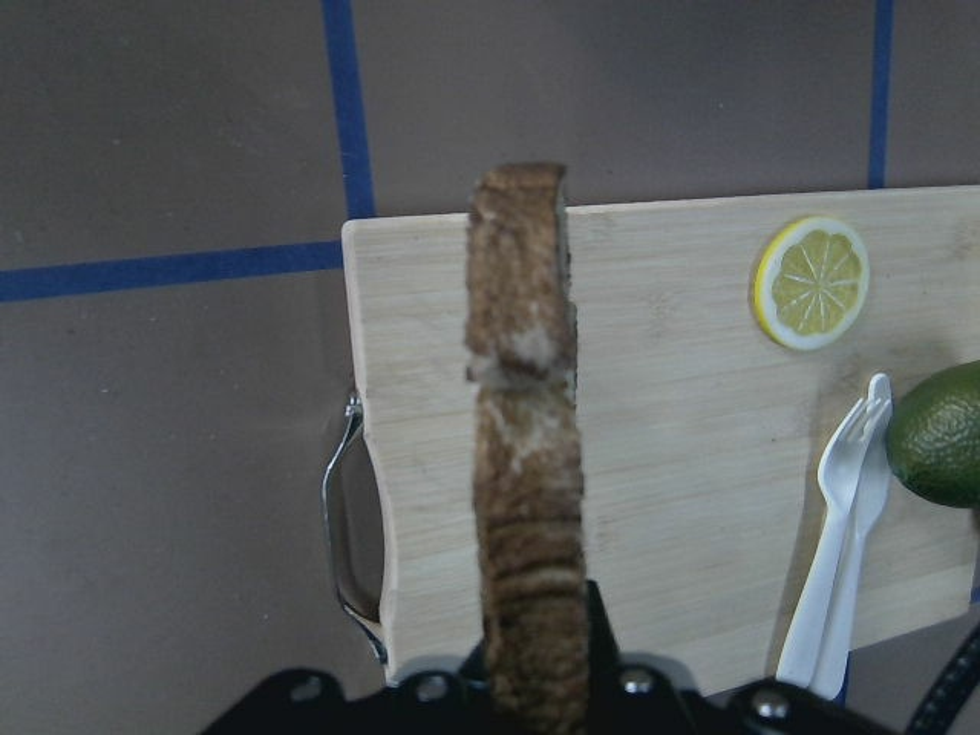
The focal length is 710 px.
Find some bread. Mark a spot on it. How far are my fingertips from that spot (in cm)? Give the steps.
Where the fingertips would meet: at (546, 629), depth ~ 16.0 cm
Bread: at (522, 317), depth ~ 9.7 cm
Ahead = object depth - fingertip depth = 9.7 - 16.0 = -6.3 cm
Right of the fingertips ~ -0.8 cm
Down from the fingertips ~ -6.6 cm
Total distance = sqrt(ahead**2 + right**2 + down**2) = sqrt((-6.3)**2 + (-0.8)**2 + (-6.6)**2) = 9.2 cm
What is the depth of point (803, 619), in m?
0.34
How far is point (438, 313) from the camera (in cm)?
26.0
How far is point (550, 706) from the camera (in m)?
0.10
